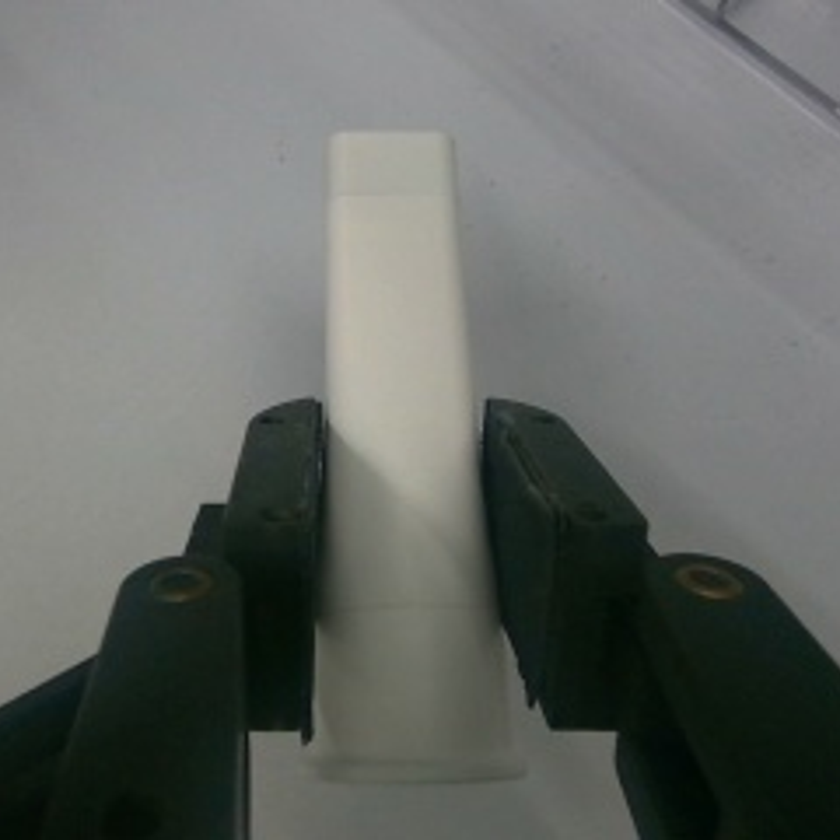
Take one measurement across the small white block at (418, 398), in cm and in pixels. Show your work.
Physical size ≈ 7.3 cm
Endpoints: (418, 134), (418, 782)
Apparent size = 782 - 134 = 648 px
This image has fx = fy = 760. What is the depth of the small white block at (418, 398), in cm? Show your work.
Distance from the camera = focal length × physical size / apparent size = 760 × 7.3 / 648 = 8.6 cm
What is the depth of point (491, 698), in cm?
7.8
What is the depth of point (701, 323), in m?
0.143
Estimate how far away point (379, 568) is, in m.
0.078
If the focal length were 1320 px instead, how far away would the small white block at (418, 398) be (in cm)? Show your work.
Distance from the camera = focal length × physical size / apparent size = 1320 × 7.3 / 648 = 14.9 cm
